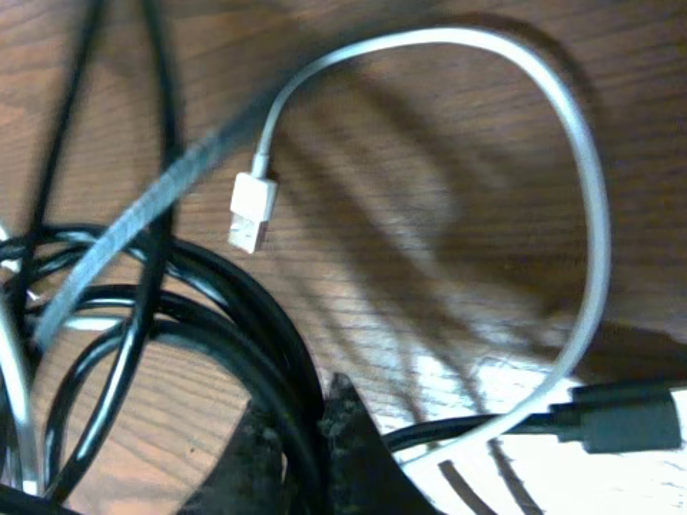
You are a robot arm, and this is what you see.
<question>What distance is pixel <484, 432> from the camera at?</question>
<answer>5.1 inches</answer>
<question>Looking at this photo, is pixel <140, 72> farther from the camera than pixel <448, 50>? Answer yes or no.</question>
<answer>Yes</answer>
<question>Which is closer to where the photo was taken from, pixel <318, 256> or pixel <52, 212>?</question>
<answer>Pixel <318, 256></answer>
<question>What's the camera depth reading for pixel <209, 218>?</question>
<answer>6.8 inches</answer>
<question>is the camera less than 6 inches away from pixel <577, 223>
Answer yes or no.</question>
<answer>Yes</answer>
